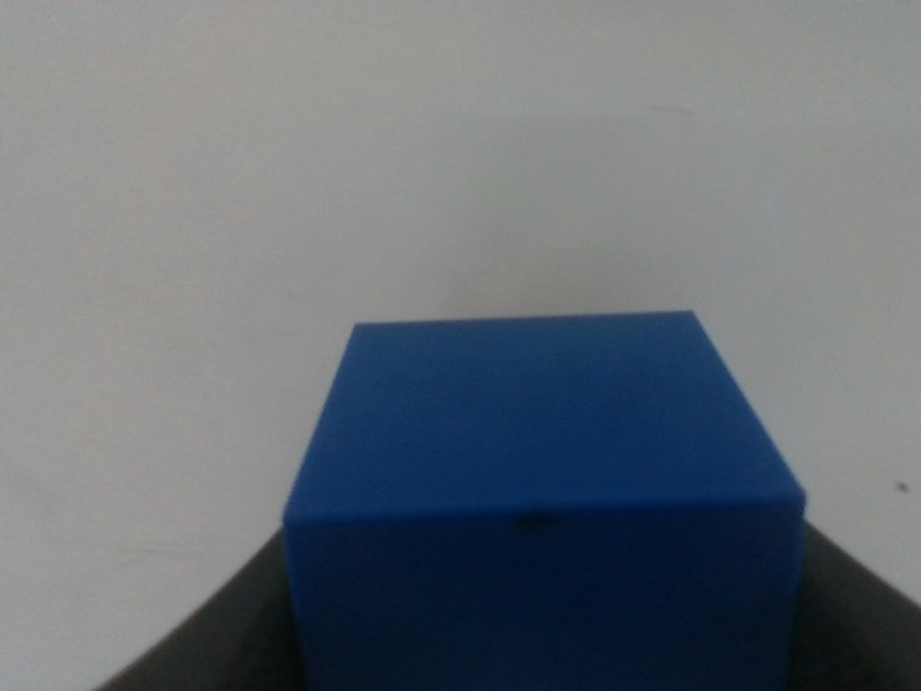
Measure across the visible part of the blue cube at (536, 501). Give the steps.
True size ≈ 7.1 cm
Opposite edges: (288, 501), (802, 501)
Size in the image = 802 − 288 = 514 px
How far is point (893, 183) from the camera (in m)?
0.294
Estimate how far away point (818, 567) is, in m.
0.097
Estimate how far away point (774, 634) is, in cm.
10.2
